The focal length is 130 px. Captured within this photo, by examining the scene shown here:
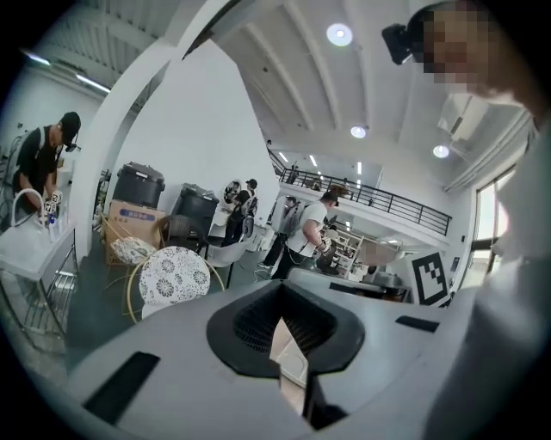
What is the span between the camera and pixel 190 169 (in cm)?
193.2

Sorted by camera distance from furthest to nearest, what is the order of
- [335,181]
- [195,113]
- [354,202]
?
[335,181], [354,202], [195,113]

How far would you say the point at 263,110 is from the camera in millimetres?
5525

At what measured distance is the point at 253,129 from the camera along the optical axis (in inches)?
102.55

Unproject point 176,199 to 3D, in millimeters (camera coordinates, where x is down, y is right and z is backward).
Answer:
(-321, -1737, -1886)

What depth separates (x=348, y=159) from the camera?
19.615ft

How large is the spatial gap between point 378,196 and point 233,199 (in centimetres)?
567.2

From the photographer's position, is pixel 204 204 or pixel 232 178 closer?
pixel 204 204

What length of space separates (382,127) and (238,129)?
219.08 inches

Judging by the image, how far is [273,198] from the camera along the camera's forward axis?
413.1 centimetres

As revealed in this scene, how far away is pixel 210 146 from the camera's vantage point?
2045mm

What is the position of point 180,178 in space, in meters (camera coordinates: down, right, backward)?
(-0.679, -1.636, -1.841)

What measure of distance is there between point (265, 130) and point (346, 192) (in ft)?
19.339

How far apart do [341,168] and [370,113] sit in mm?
3611

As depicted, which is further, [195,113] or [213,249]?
[195,113]

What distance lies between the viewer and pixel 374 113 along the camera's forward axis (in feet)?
11.241

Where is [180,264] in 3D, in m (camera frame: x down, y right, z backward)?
(0.258, -0.546, -0.610)

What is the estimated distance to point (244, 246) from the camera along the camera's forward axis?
4.230ft

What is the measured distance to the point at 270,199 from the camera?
4.023 metres

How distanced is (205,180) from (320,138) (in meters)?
6.341

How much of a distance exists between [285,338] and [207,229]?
73.43 inches

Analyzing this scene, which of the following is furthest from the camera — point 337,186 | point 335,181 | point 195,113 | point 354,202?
point 335,181

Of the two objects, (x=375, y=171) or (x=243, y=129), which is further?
(x=375, y=171)
